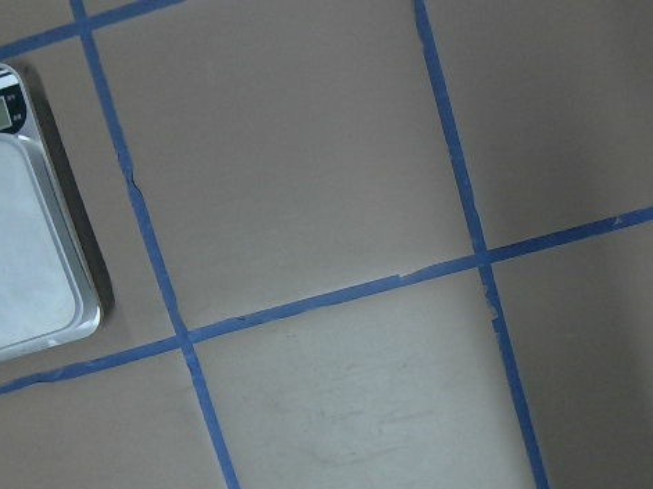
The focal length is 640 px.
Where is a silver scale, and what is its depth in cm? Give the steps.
Location: (14, 234)
Edge pixels: (39, 94), (39, 349)
Apparent size = 349 - 94 = 255 px
Actual size ≈ 19.1 cm
Depth = focal length × actual size / apparent size = 640 × 19.1 / 255 = 47.9 cm
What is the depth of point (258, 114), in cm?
47.3
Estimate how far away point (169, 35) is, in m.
0.468
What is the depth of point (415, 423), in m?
0.505
